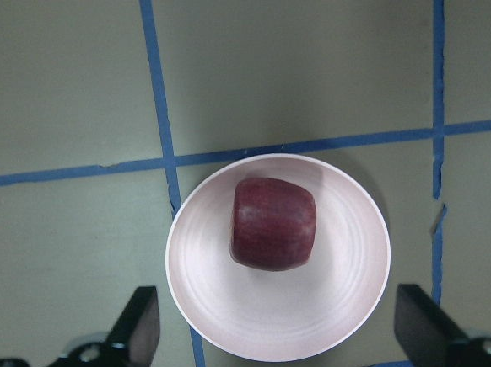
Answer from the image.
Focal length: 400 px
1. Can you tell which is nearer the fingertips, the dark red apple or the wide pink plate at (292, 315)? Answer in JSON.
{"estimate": "dark red apple"}
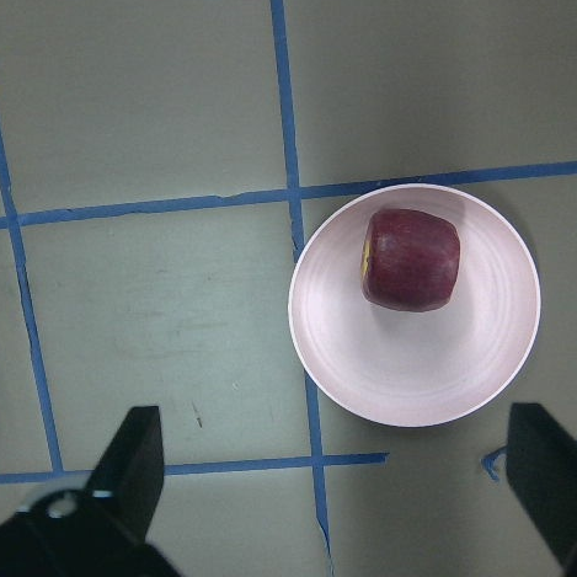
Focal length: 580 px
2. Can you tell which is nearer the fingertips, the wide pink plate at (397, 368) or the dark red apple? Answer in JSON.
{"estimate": "dark red apple"}
